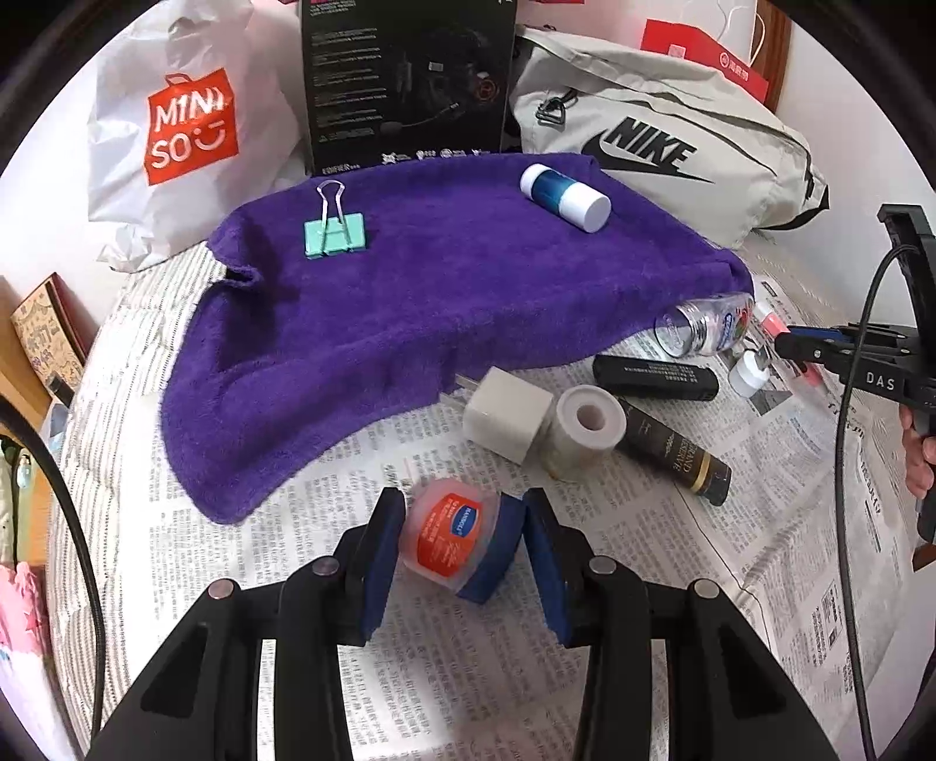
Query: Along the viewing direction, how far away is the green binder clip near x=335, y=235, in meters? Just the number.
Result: 0.22
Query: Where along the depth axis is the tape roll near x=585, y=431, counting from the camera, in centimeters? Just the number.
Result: 13
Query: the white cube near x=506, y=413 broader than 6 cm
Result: No.
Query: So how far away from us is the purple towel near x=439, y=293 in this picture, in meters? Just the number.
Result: 0.20
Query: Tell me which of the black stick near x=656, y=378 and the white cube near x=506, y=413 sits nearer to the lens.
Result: white cube
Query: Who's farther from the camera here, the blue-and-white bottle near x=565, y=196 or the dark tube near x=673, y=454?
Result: blue-and-white bottle
